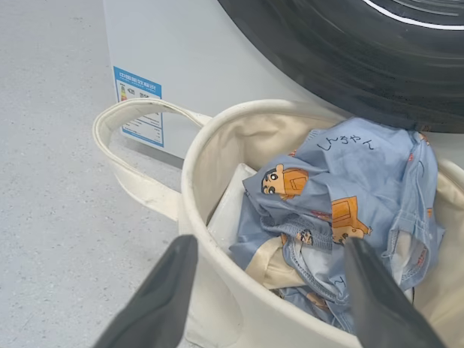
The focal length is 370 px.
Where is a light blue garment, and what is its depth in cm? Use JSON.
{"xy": [335, 191], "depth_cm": 30.9}
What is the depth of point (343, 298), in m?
0.341
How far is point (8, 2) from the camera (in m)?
0.811
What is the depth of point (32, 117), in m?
0.615
